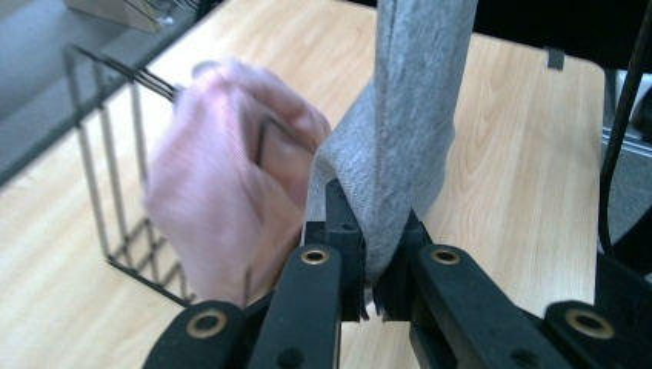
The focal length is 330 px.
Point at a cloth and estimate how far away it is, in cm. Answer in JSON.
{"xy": [226, 188], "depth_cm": 17.8}
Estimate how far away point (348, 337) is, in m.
0.286
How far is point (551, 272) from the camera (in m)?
0.313
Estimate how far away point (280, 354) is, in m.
0.049
